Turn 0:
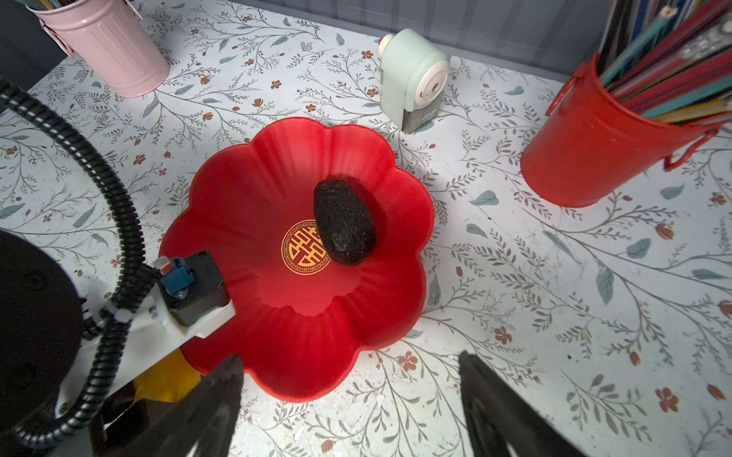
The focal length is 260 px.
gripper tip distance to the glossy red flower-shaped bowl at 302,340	154 millimeters.
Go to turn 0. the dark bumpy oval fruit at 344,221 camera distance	231 millimeters.
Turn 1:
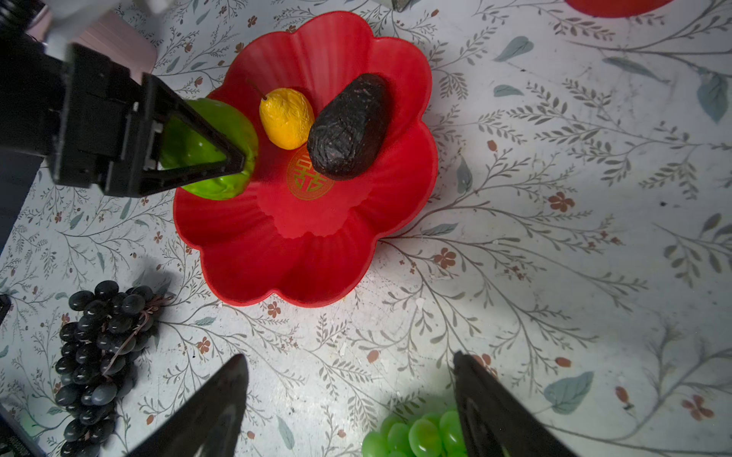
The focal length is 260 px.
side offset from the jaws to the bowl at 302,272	39 millimeters left.
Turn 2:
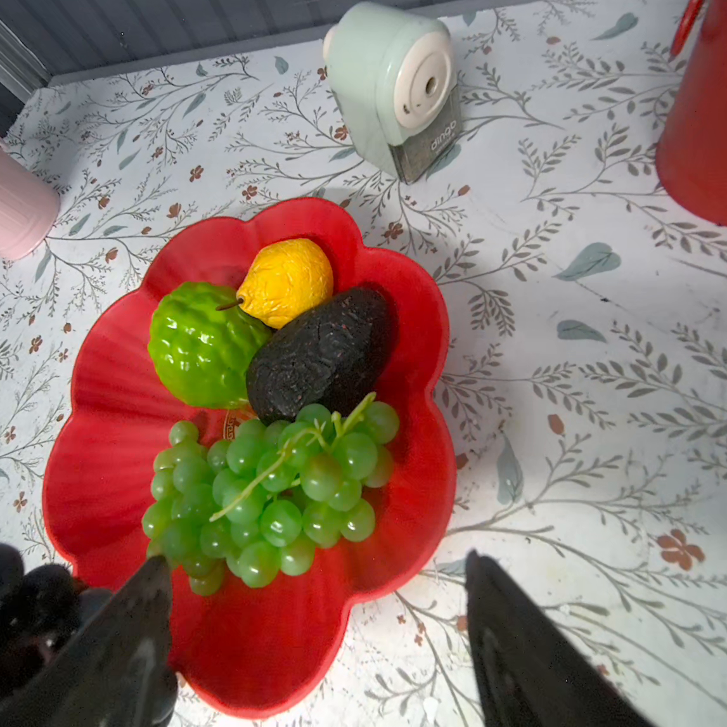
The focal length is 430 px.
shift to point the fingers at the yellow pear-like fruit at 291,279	14 millimeters left; 7 millimeters up.
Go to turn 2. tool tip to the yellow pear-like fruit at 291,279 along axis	164 millimeters.
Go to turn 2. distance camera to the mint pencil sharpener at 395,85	233 millimeters.
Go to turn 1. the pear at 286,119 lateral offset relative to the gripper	57 millimeters left.
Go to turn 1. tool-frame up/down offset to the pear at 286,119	61 millimeters up.
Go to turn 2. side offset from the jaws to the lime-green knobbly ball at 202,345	62 millimeters left.
